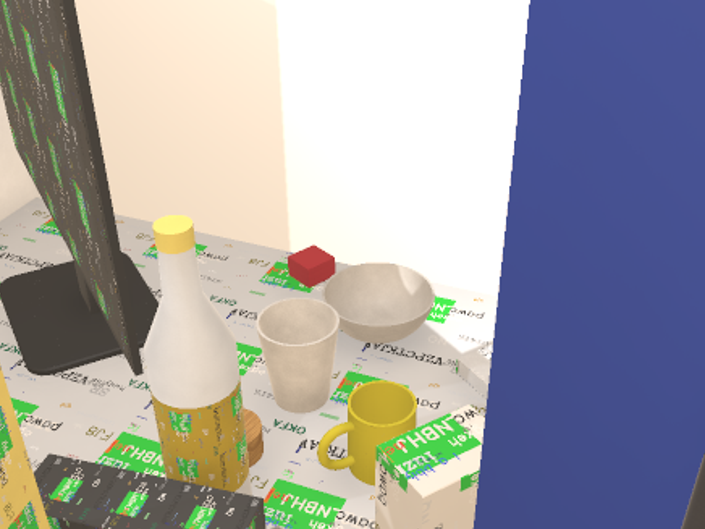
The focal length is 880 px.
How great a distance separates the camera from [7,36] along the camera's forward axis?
0.979m

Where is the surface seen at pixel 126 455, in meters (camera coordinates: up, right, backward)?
(-0.193, -0.227, -0.879)

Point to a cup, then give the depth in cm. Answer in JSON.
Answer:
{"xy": [299, 364], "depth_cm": 88.3}

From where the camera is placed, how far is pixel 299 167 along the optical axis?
1.262 metres

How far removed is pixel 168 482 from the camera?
744 millimetres

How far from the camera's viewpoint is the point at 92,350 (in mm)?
1010

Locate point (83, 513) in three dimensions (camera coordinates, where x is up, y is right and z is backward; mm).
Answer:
(-205, -222, -716)

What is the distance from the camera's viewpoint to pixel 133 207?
142.8cm

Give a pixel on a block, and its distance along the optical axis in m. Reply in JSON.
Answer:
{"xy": [311, 266], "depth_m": 1.125}

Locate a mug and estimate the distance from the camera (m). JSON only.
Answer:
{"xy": [366, 435], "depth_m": 0.810}

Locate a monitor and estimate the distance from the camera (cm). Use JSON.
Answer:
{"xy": [55, 162], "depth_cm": 90.7}

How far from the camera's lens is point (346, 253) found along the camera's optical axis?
130.6 cm

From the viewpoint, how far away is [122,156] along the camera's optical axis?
138.1 cm

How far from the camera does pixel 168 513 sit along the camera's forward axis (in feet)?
2.345
